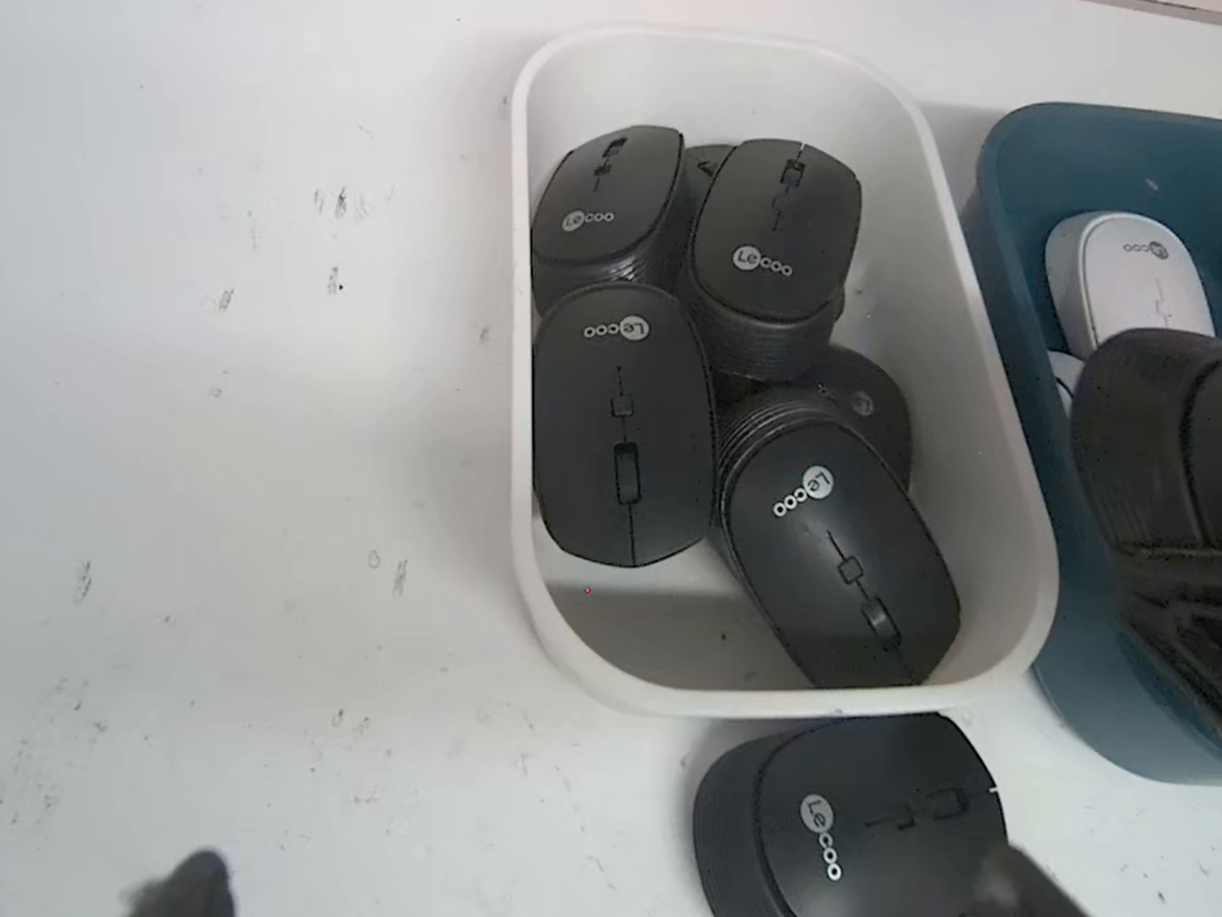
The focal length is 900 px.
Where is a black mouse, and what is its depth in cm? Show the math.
Pixel: (625, 439)
Endpoints: (622, 284), (622, 565)
Span in the image = 565 - 284 = 281 px
True span ≈ 8.6 cm
Depth = focal length × true span / span in the image = 900 × 8.6 / 281 = 27.5 cm
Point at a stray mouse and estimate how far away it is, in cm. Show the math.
Pixel: (830, 545)
Endpoints: (748, 592), (908, 497)
Span in the image = √((908 - 748)² + (592 - 497)²) = 186 px
True span ≈ 5.7 cm
Depth = focal length × true span / span in the image = 900 × 5.7 / 186 = 27.6 cm
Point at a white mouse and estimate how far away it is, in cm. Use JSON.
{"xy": [1123, 278], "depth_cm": 37.3}
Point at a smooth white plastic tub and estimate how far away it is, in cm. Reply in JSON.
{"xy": [661, 634], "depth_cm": 30.3}
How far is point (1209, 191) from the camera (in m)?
0.39
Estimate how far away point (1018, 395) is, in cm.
30.7
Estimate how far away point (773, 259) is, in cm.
31.3
